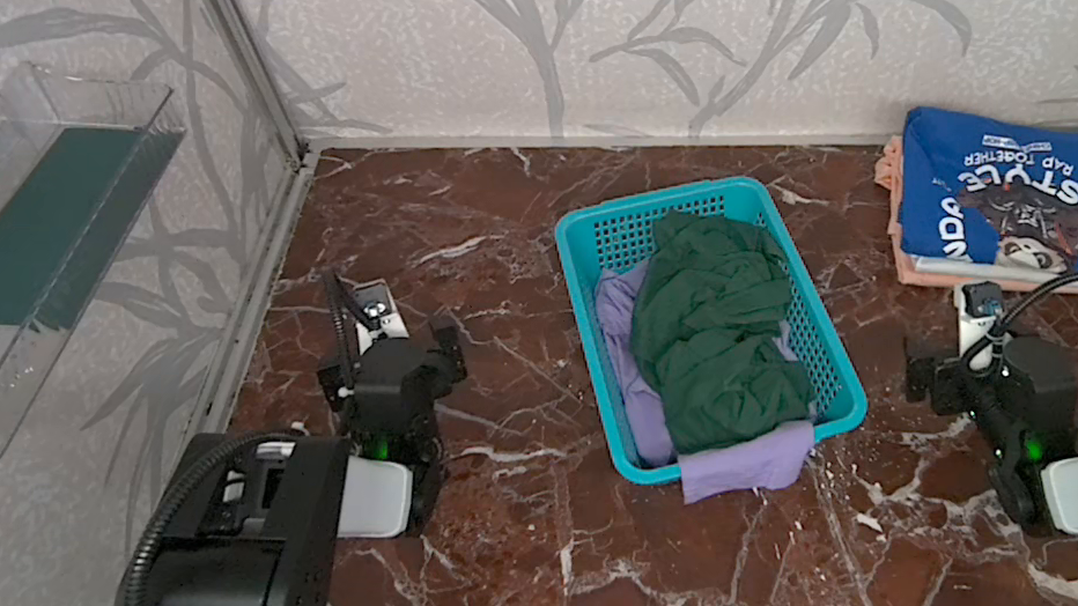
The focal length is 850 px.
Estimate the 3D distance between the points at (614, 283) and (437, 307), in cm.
22.5
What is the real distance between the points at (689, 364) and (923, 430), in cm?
27.7
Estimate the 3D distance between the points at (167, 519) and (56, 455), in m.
0.483
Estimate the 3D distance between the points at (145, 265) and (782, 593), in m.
0.772
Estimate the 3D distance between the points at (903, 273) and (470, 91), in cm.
64.9
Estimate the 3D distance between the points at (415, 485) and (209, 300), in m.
0.529
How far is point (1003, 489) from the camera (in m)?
0.742
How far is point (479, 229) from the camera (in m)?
1.146
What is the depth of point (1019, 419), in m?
0.760
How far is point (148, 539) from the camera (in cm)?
44.5
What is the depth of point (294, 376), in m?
0.999
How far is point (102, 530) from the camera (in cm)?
86.8
